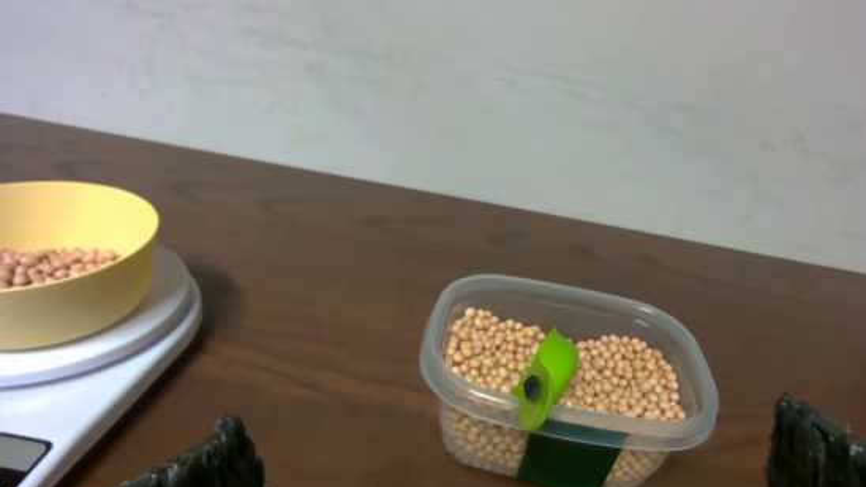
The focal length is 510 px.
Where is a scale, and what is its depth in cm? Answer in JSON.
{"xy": [75, 381], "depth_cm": 26.4}
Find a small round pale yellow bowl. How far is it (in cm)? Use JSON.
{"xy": [57, 214], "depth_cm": 30.7}
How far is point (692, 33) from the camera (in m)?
0.523
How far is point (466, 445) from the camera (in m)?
0.278
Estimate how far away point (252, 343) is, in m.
0.345
